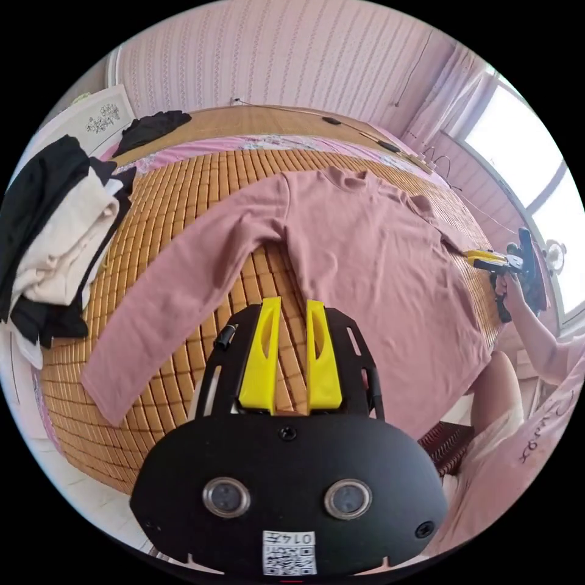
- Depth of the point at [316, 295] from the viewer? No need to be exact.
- 0.24 metres.
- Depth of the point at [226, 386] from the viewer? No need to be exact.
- 0.06 metres.
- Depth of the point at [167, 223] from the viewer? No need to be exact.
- 0.25 metres.
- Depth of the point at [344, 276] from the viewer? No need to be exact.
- 0.26 metres.
